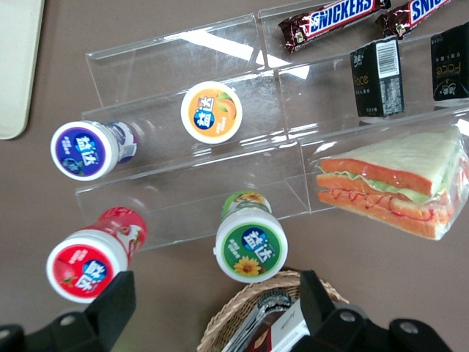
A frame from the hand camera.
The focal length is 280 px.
Query: In the image, is the sandwich up or down from the small black packet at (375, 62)?
Result: Down
Query: Please say which way the small black packet must be moved horizontally for it to be centred in this photo.
Result: Left
Query: With an aperture of 0.07 meters, is the gripper too narrow for the small black packet? Reply YES or NO.
Result: NO
